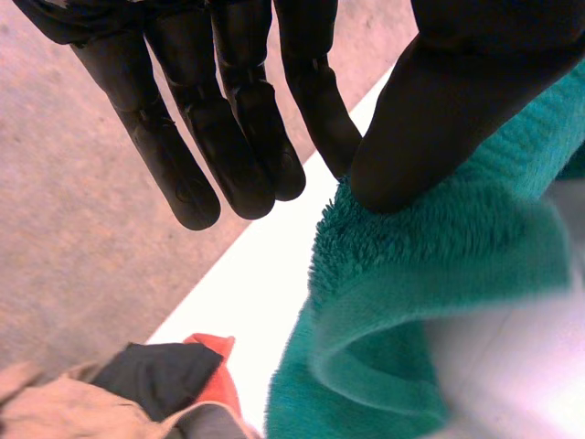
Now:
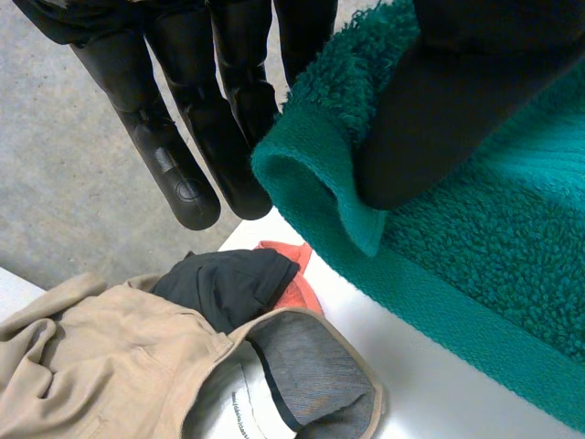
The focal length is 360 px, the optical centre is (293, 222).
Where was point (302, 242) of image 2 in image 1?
[229, 334]
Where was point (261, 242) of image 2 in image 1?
[194, 335]
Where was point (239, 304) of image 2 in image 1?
[170, 394]
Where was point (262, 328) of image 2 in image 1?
[186, 418]
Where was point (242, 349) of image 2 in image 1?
[170, 435]
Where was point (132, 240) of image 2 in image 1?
[70, 325]
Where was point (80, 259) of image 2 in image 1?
[15, 345]
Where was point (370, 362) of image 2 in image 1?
out of view
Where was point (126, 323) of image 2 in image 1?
[68, 415]
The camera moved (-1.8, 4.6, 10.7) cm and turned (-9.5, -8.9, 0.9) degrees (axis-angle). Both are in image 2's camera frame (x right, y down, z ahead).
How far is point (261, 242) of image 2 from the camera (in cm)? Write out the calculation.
Same point in image 1: (194, 335)
Lens distortion: small
With the camera's turn undone = (194, 335) rotated by (9.5, 8.9, -0.9) degrees = (256, 271)
Disparity in y = 271 − 242 = 29 px
Pixels from centre = 271 − 222 = 49 px
Depth = (focal length × move down − pixels from centre × move ahead) ÷ disparity = (360 × 4.6 − 49 × 10.7) ÷ 29 = (1656 − 524.3) ÷ 29 = 1131.7 ÷ 29 = 39.0 cm
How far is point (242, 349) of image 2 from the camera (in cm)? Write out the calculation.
Same point in image 1: (170, 435)
Lens distortion: small
With the camera's turn undone = (170, 435) rotated by (9.5, 8.9, -0.9) degrees = (239, 356)
Disparity in y = 356 − 349 = 7 px, too small to triangulate
Depth ≈ 22.2 cm
